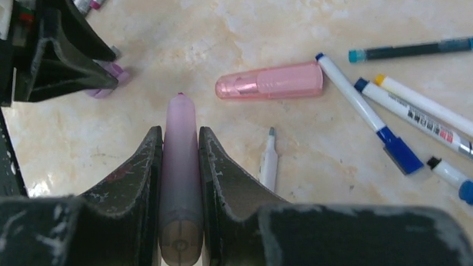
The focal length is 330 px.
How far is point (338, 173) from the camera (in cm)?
23.9
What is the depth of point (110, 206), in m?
0.067
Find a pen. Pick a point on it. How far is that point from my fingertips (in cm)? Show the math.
Where the fingertips would meet: pixel (184, 134), depth ≈ 14.9 cm
Pen: pixel (404, 158), depth ≈ 21.5 cm
Forward = object depth - fingertip depth = 21.5 - 14.9 = 6.6 cm
Right of the fingertips ≈ 14.2 cm
Down from the fingertips ≈ 2.5 cm
Distance = sqrt(forward^2 + right^2 + down^2) = sqrt(6.6^2 + 14.2^2 + 2.5^2) = 15.9 cm
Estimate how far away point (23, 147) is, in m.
0.356
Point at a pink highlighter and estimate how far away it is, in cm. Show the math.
Location: (289, 81)
Edges: (215, 92), (322, 77)
Size in the image = sqrt((322 - 215)^2 + (92 - 77)^2) = 108 px
Actual size ≈ 8.5 cm
Depth = focal length * actual size / size in the image = 330 * 8.5 / 108 = 26.0 cm
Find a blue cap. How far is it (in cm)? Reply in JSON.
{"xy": [470, 191], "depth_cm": 19.0}
